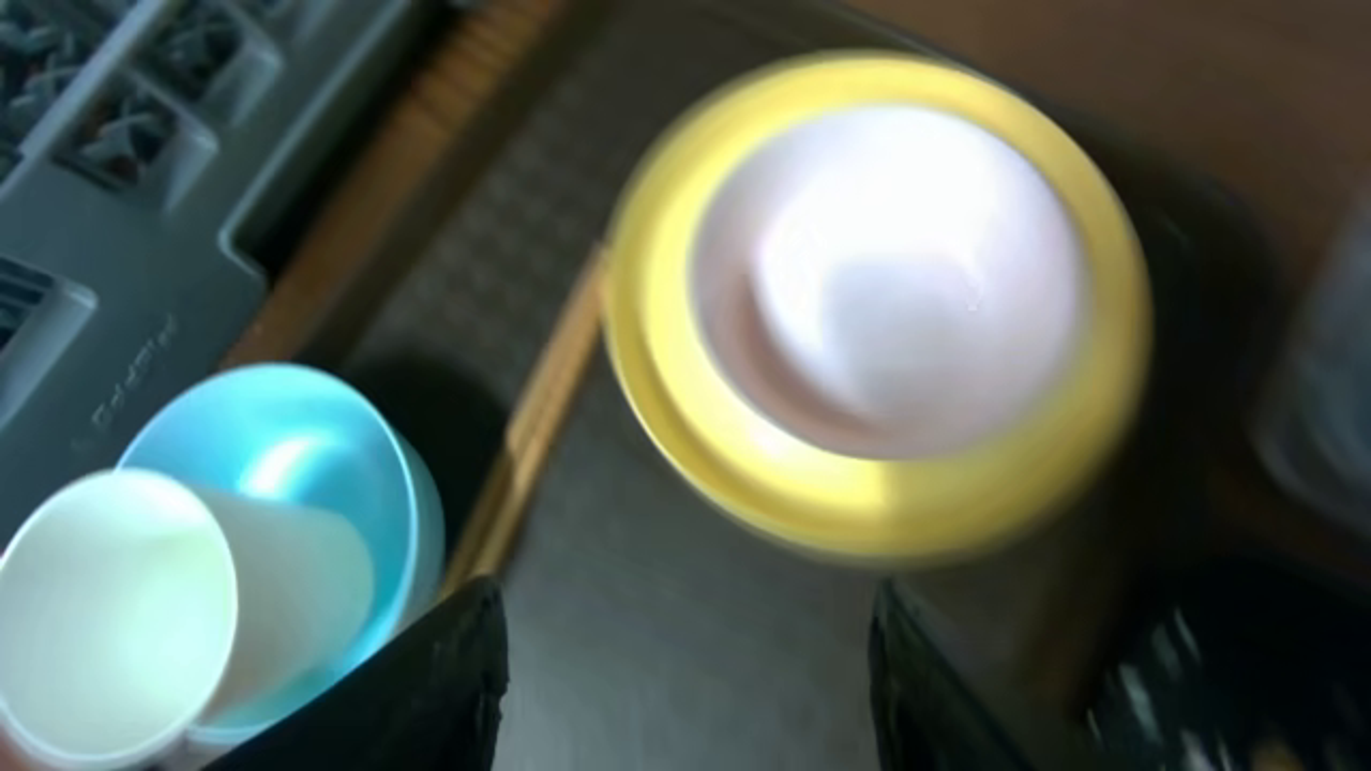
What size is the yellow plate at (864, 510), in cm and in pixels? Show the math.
Real size ≈ 19.0 cm
Edges: (607, 308), (1149, 308)
Apparent size = 1149 - 607 = 542 px
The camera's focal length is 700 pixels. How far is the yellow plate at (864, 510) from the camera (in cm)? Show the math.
Depth = focal length * real size / apparent size = 700 * 19.0 / 542 = 24.5 cm
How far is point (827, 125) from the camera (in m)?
0.253
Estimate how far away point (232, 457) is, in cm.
26.2
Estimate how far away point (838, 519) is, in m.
0.233
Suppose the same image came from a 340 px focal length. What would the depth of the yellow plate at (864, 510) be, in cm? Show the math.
Depth = focal length * real size / apparent size = 340 * 19.0 / 542 = 11.9 cm
